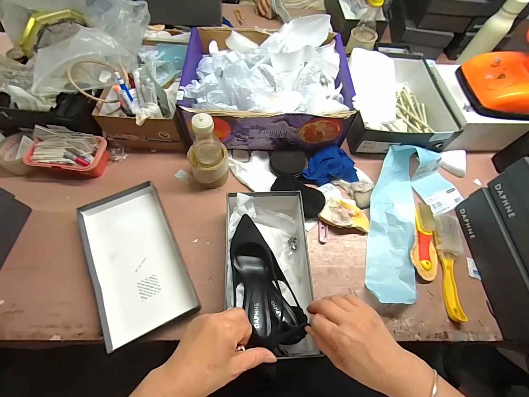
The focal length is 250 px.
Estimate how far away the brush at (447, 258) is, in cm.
54.0
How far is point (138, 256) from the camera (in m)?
0.509
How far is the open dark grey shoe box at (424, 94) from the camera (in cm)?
71.6
